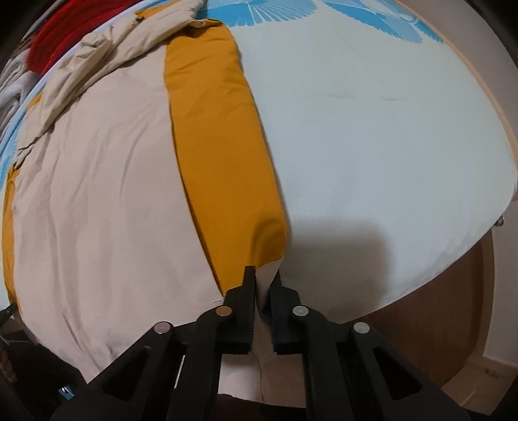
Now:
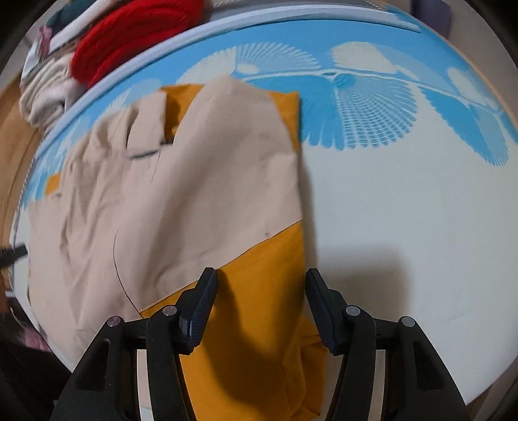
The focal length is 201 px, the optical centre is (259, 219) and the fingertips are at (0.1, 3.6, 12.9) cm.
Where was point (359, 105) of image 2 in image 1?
[267, 7]
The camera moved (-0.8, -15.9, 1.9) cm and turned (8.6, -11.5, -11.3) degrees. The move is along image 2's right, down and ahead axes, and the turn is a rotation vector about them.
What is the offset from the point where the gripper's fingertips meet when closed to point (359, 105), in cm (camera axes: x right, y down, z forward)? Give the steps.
Match in image 1: (267, 7)
Lens distortion: too large to triangulate
Estimated depth: about 20.4 cm
Right of the camera: about 12.9 cm
Down from the camera: about -14.7 cm
Offset = (right, down, depth) - fingertips = (12.9, -14.7, 20.4) - (0.1, 3.6, 12.9) = (12.8, -18.3, 7.5) cm
Between the fingers? no
